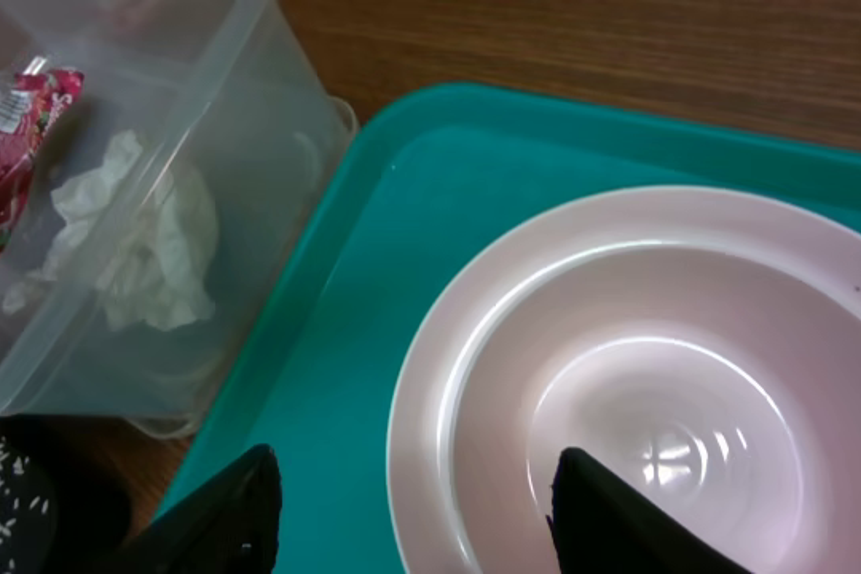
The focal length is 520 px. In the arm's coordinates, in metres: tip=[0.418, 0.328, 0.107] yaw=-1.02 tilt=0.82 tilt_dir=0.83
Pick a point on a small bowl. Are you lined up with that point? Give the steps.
Small bowl: at (680, 332)
Spot straight below the gripper: (497, 476)
Offset right in the image: about 0.069 m
Offset up in the image: about 0.049 m
Image right, in the arm's axes = (cos(yaw), sin(yaw)) = (cos(-1.02), sin(-1.02)) = (0.523, -0.852)
Image up, in the arm's axes = (-sin(yaw), cos(yaw)) = (0.852, 0.523)
Move = offset right * image right + offset up * image up = 0.069 * (0.523, -0.852) + 0.049 * (0.852, 0.523) = (0.078, -0.033) m
Target = tip + move = (0.418, 0.328) + (0.078, -0.033) = (0.496, 0.295) m
Length of the move = sqrt(0.078^2 + (-0.033)^2) = 0.085 m
Lined up (within 0.02 m)? 0.085 >= 0.02, so no
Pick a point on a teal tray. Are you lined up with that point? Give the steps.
Teal tray: at (474, 157)
Spot straight below the gripper: (497, 476)
Offset right in the image: about -0.006 m
Offset up in the image: about 0.143 m
Image right, in the arm's axes = (cos(yaw), sin(yaw)) = (cos(-1.02), sin(-1.02)) = (0.523, -0.852)
Image up, in the arm's axes = (-sin(yaw), cos(yaw)) = (0.852, 0.523)
Move = offset right * image right + offset up * image up = -0.006 * (0.523, -0.852) + 0.143 * (0.852, 0.523) = (0.119, 0.080) m
Target = tip + move = (0.418, 0.328) + (0.119, 0.080) = (0.537, 0.408) m
Length of the move = sqrt(0.119^2 + 0.080^2) = 0.143 m
Lined up (within 0.02 m)? 0.143 >= 0.02, so no
